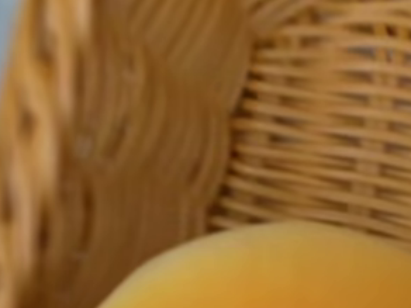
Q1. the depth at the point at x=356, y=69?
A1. 7.8 inches.

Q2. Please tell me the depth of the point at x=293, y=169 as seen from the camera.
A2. 7.8 inches.

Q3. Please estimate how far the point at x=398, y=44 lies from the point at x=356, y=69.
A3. 0.4 inches.

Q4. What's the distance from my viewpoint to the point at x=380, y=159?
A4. 7.6 inches.

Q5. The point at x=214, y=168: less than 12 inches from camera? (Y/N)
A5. Y.

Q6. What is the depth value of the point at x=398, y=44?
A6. 7.7 inches.

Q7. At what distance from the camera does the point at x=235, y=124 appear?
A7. 7.9 inches.

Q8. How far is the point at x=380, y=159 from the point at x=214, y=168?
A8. 1.5 inches.

